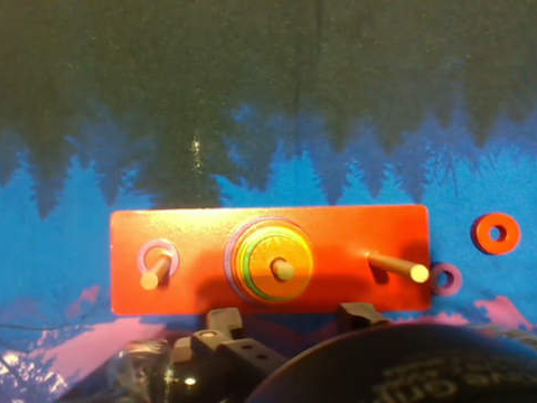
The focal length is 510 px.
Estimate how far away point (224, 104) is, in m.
0.30
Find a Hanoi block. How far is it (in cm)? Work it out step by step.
Pixel: (495, 234)
Opposite edges: (471, 233), (520, 233)
Span in pixels = 520 - 471 = 49 px
Real span ≈ 2.8 cm
Distance from the camera = focal length · real span / span in pixels = 510 · 2.8 / 49 = 29.1 cm
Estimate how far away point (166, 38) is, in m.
0.30
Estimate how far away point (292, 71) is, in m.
0.30
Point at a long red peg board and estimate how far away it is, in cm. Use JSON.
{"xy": [339, 241], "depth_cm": 28.7}
